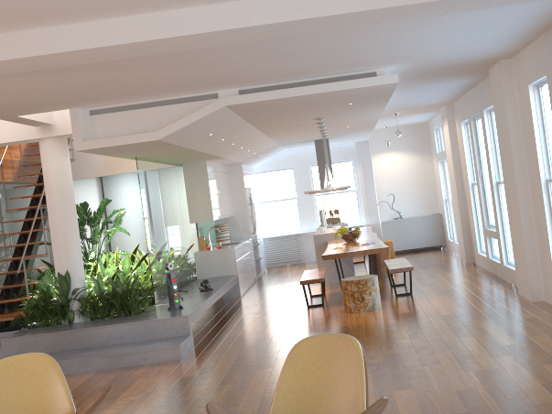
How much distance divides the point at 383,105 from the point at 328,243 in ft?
10.0

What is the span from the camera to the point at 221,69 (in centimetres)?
718

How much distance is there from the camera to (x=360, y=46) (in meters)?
6.88

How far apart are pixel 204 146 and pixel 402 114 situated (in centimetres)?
510

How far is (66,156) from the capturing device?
9.79 m

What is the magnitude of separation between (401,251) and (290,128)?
629cm

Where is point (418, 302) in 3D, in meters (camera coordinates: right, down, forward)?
(1.77, 1.18, 10.02)

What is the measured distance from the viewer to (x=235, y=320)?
10722mm

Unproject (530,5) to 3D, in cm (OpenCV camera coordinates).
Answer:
(193, -152, 603)

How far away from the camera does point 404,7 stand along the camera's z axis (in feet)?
17.0

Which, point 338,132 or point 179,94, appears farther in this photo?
point 338,132

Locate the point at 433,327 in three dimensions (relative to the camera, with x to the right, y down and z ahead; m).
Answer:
(1.60, 1.23, 8.23)

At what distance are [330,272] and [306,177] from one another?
204 inches

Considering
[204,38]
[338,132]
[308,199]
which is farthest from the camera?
[308,199]

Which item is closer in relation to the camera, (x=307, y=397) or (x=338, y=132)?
(x=307, y=397)

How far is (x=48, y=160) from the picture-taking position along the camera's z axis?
31.8 feet

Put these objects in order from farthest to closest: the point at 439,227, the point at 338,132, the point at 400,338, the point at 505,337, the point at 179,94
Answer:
the point at 439,227, the point at 338,132, the point at 179,94, the point at 400,338, the point at 505,337

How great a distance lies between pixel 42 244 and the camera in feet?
41.8

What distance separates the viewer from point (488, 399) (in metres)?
5.37

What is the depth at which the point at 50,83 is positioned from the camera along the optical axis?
22.5ft

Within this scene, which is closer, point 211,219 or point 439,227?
point 211,219

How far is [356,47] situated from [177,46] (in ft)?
6.38

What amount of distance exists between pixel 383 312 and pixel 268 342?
5.35ft
